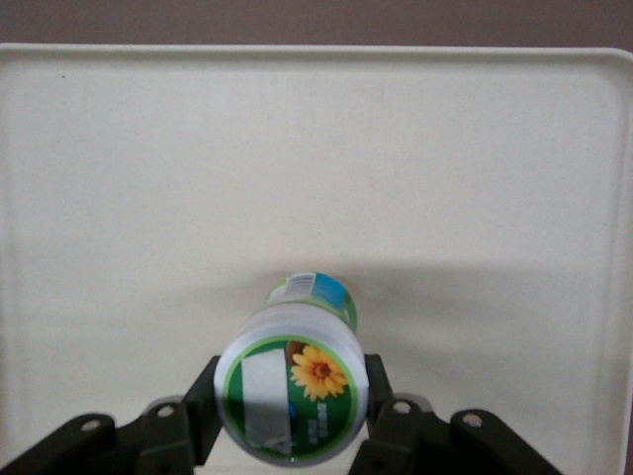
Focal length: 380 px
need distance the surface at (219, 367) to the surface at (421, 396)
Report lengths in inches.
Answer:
6.0in
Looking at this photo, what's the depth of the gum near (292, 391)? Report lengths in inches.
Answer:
5.1in
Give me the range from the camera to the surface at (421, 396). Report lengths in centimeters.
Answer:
23.4cm
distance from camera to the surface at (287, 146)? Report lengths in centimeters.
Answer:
21.8cm
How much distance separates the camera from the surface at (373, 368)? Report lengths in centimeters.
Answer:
13.2cm
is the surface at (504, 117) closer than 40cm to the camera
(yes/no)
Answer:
Yes
